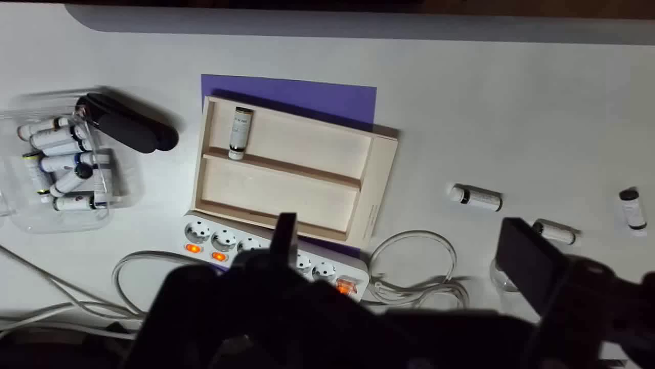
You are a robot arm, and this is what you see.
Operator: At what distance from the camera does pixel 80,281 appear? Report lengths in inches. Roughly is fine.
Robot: Estimated at 26 inches.
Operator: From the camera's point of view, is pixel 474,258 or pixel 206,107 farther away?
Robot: Pixel 474,258 lies farther out.
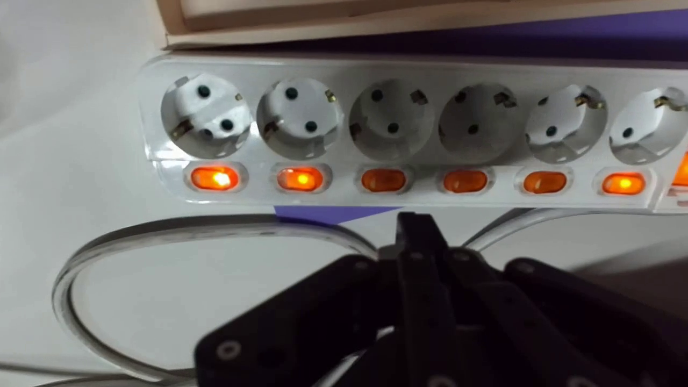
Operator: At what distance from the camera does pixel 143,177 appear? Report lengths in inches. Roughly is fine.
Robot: Estimated at 9 inches.
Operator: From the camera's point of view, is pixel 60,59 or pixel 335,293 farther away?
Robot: Pixel 60,59 lies farther out.
